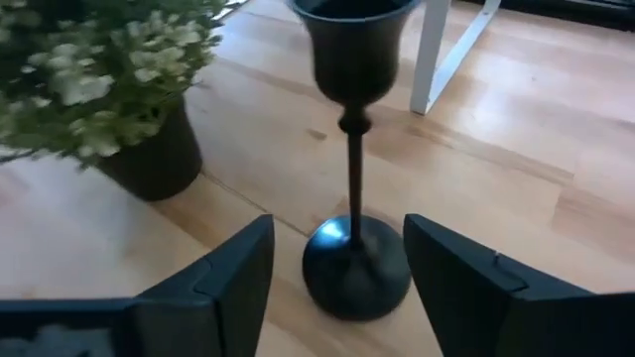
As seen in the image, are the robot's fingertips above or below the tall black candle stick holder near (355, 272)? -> above
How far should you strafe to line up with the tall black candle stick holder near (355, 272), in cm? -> right by 1.2 cm
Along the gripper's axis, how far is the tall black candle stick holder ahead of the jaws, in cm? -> 6.9 cm
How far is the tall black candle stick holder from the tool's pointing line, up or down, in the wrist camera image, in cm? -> down by 6.7 cm
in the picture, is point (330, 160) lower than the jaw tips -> no
